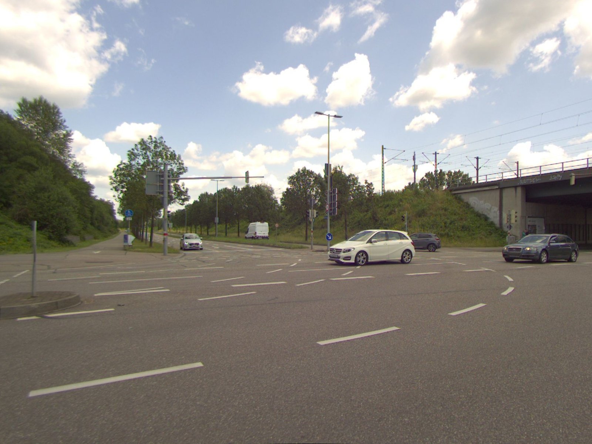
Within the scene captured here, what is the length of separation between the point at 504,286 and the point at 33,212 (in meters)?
37.6

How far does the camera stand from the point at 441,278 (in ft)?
34.5

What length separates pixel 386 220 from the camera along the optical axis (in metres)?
45.8

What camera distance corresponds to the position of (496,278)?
35.2 ft

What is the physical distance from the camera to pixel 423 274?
37.8ft

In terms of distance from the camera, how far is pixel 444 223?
3903cm

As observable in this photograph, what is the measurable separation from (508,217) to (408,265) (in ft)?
77.2

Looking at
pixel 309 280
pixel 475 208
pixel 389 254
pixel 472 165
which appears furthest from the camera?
pixel 472 165

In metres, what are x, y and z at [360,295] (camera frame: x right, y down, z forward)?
(1.39, 1.51, 7.72)

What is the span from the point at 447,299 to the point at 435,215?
36571 millimetres

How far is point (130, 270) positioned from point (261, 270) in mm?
4892

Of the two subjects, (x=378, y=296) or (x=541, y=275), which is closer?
(x=378, y=296)

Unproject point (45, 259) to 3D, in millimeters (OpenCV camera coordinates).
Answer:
(-12173, 1774, 18269)

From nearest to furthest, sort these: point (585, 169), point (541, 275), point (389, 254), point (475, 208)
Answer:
point (541, 275) < point (389, 254) < point (585, 169) < point (475, 208)

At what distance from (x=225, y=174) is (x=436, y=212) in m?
26.6

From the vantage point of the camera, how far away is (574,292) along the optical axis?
8.60 metres

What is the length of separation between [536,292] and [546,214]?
40.1 metres

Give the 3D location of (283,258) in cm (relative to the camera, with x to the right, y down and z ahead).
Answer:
(-61, 181, 1901)

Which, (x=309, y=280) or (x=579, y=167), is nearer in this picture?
(x=309, y=280)

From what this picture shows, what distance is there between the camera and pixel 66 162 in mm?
47879

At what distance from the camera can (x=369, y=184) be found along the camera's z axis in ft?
166

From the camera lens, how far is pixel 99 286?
29.5ft

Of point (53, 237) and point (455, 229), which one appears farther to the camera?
point (455, 229)
